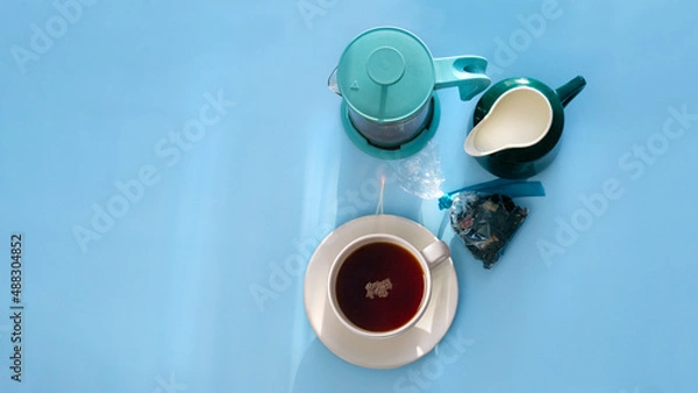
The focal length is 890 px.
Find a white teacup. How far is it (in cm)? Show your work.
Location: (383, 284)
Endpoints: (335, 313), (446, 244)
Span in the image = √((446 - 335)² + (313 - 244)²) = 131 px
True span ≈ 12.3 cm
Distance from the camera = focal length × true span / span in the image = 890 × 12.3 / 131 = 83.6 cm
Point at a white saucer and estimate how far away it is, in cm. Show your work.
Location: (385, 345)
Endpoints: (318, 247), (435, 345)
Span in the image = √((435 - 318)² + (345 - 247)²) = 153 px
True span ≈ 14.8 cm
Distance from the camera = focal length × true span / span in the image = 890 × 14.8 / 153 = 86.1 cm
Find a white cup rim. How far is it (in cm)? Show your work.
Location: (355, 248)
Endpoints: (371, 234), (385, 337)
Span in the image = √((385 - 371)² + (337 - 234)²) = 104 px
True span ≈ 9.8 cm
Distance from the camera = focal length × true span / span in the image = 890 × 9.8 / 104 = 83.9 cm
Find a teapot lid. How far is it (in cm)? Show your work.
Location: (386, 74)
Endpoints: (337, 81), (433, 68)
Span in the image = √((433 - 337)² + (81 - 68)²) = 97 px
True span ≈ 8.3 cm
Distance from the camera = focal length × true span / span in the image = 890 × 8.3 / 97 = 76.2 cm
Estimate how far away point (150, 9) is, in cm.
92.2
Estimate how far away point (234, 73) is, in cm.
90.8
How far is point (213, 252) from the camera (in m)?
0.903
